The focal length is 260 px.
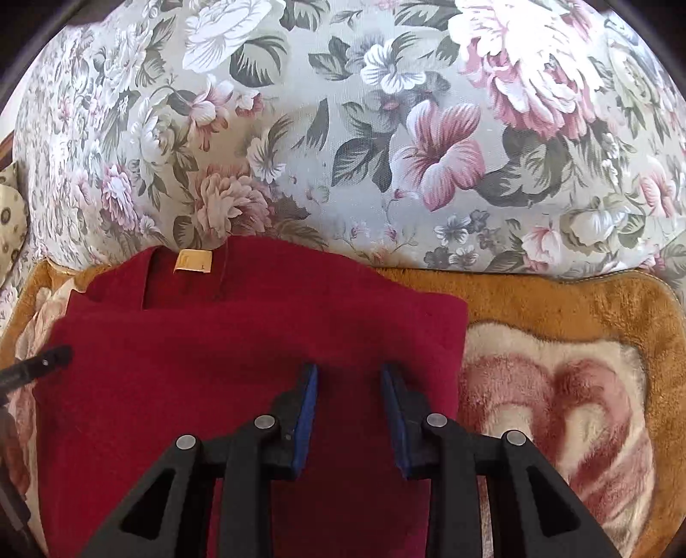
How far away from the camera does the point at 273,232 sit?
7.18 inches

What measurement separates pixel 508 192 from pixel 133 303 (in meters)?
0.300

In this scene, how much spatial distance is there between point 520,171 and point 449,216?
0.193ft

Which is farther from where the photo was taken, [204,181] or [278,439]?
[204,181]

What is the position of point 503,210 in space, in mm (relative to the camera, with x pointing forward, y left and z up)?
(141, -102, 60)

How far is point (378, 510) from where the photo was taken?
0.085 meters

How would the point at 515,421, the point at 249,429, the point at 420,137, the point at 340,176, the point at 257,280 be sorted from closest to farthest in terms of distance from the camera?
the point at 249,429 < the point at 515,421 < the point at 420,137 < the point at 340,176 < the point at 257,280

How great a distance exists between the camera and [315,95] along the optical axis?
12.3 cm

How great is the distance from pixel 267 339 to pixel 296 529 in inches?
3.65

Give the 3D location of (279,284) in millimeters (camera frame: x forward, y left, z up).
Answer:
(170, 42, 12)

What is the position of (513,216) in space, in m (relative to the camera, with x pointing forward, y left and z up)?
(0.142, -0.111, 0.057)

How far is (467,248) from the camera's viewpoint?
166 millimetres

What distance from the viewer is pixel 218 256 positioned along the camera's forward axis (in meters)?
0.193

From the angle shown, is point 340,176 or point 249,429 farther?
point 340,176

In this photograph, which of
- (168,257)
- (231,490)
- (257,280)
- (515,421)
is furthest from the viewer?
(168,257)

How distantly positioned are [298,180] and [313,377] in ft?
0.392

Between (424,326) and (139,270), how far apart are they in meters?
0.246

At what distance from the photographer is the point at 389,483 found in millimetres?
91

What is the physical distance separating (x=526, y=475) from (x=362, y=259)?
164 mm

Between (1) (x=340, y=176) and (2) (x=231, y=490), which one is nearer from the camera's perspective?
(2) (x=231, y=490)

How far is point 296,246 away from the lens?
0.599 feet

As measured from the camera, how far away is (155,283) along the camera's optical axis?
7.53 inches

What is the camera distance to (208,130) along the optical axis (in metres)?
0.138
